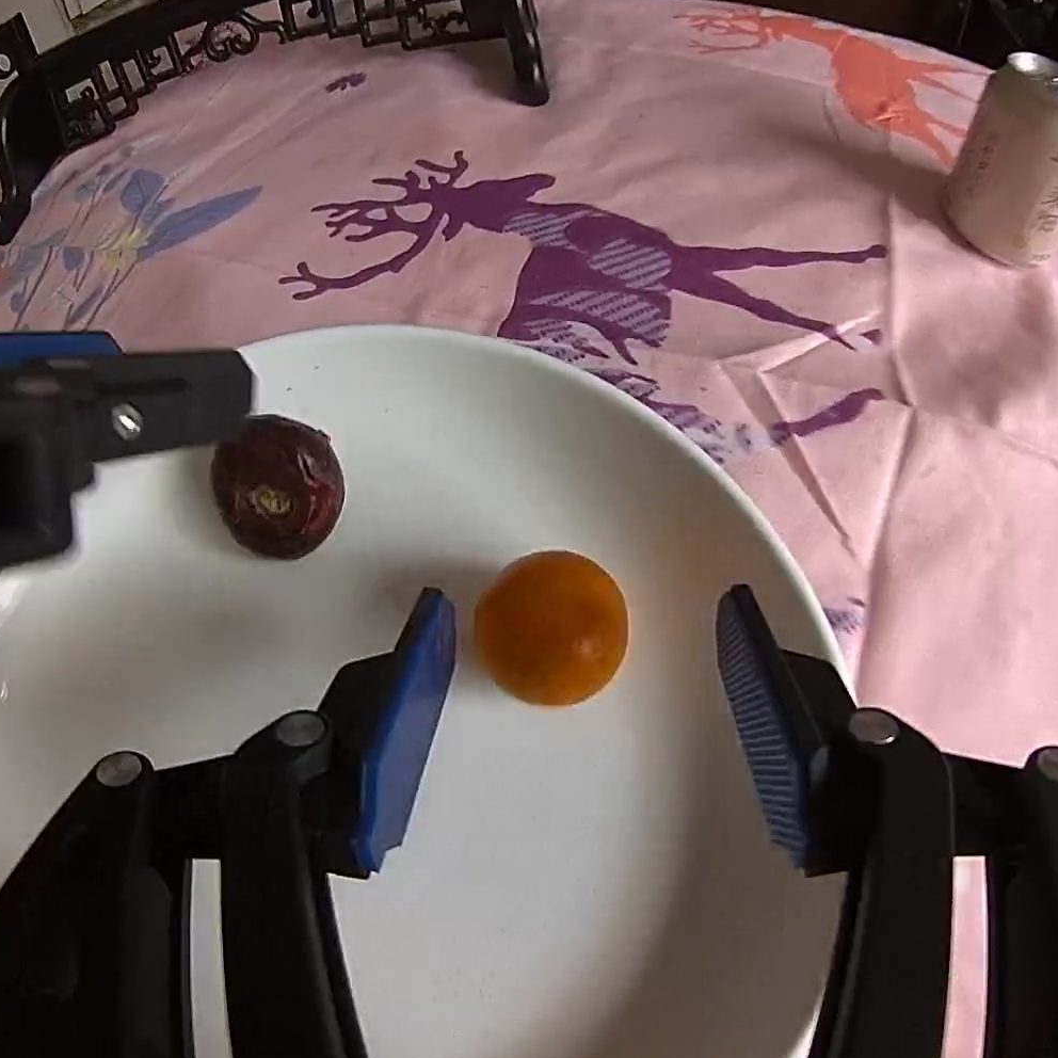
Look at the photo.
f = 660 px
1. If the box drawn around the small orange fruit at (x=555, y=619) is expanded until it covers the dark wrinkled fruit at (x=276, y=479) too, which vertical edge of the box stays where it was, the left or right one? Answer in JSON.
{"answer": "right"}
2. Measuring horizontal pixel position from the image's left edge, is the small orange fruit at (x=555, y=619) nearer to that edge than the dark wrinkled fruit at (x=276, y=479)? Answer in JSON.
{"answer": "no"}
